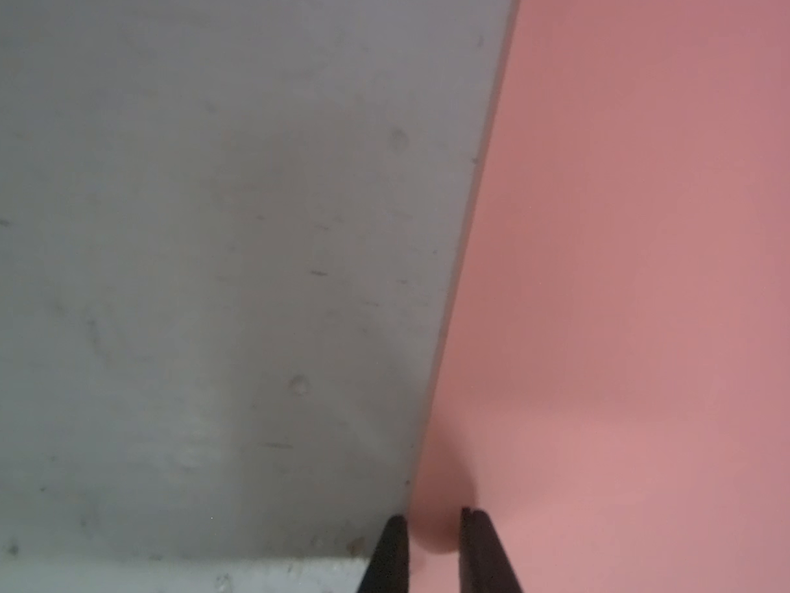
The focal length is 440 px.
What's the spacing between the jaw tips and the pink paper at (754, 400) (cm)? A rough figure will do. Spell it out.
Eight centimetres.
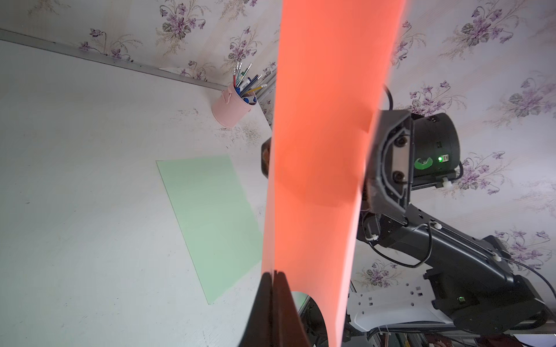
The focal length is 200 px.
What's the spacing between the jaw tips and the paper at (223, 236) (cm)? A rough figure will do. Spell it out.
Forty centimetres.
